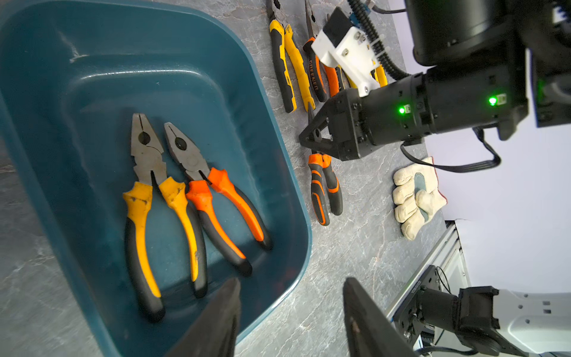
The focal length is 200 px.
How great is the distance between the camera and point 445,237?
21.92 inches

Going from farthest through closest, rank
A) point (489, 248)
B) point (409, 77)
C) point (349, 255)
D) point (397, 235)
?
point (489, 248) → point (397, 235) → point (349, 255) → point (409, 77)

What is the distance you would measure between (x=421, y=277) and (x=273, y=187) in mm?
433

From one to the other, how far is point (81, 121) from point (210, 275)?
168mm

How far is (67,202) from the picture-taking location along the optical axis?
136 mm

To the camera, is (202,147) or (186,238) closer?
(186,238)

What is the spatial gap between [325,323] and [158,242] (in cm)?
23.8

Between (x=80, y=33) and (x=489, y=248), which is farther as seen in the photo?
(x=489, y=248)

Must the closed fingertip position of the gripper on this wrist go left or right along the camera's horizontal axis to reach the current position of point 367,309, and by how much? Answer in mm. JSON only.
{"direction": "right", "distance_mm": 26}

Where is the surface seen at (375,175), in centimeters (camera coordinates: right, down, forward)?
(17.5, -0.1, 40.2)

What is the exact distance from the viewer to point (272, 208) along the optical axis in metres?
0.234

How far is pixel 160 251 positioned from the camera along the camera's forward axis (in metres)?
0.183

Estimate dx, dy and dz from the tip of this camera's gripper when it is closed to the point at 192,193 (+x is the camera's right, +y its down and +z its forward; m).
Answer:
(-0.090, -0.035, 0.093)

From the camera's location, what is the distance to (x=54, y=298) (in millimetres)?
145

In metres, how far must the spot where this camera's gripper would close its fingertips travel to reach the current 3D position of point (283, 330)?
0.192

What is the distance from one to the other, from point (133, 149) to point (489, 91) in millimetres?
272

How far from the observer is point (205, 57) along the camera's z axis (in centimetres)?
20.6

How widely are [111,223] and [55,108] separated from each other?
0.304 feet

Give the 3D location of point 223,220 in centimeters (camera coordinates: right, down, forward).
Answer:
(-7.0, 4.6, 21.9)

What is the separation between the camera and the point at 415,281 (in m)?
0.431

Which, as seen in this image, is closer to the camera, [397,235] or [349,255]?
[349,255]

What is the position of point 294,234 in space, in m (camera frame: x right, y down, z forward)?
(0.007, 0.058, 0.214)

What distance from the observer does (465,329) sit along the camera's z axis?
322mm

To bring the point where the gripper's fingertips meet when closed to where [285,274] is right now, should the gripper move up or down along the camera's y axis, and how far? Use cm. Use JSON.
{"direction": "down", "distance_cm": 4.1}

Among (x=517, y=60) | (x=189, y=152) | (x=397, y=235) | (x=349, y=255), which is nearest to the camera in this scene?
(x=517, y=60)

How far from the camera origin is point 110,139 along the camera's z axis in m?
0.173

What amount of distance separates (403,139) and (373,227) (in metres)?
0.221
